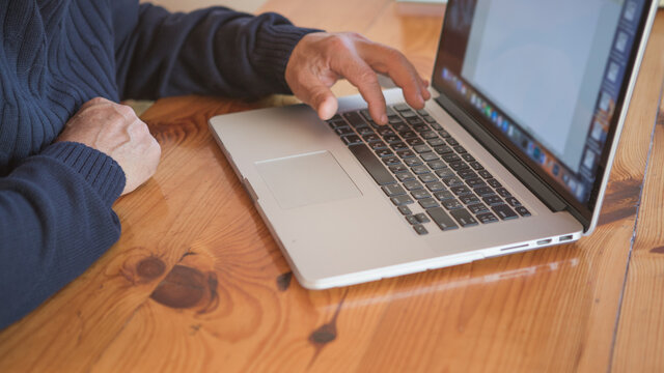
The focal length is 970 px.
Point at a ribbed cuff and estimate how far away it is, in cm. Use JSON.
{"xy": [90, 168], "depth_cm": 92.0}
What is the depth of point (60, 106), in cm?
104.0
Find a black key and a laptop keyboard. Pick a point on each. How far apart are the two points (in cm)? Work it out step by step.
Black key: pixel (371, 164), depth ~ 96.8 cm
Laptop keyboard: pixel (425, 170), depth ~ 94.9 cm
Difference in the image plane ~ 5.2 cm
Depth difference = 96.8 - 94.9 = 1.9 cm
Total distance = sqrt(difference in the image plane**2 + depth difference**2) = sqrt(5.2**2 + 1.9**2) = 5.5 cm
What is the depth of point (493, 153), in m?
0.972
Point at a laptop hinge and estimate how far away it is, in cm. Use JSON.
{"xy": [509, 160], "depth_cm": 95.6}
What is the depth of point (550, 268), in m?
0.860
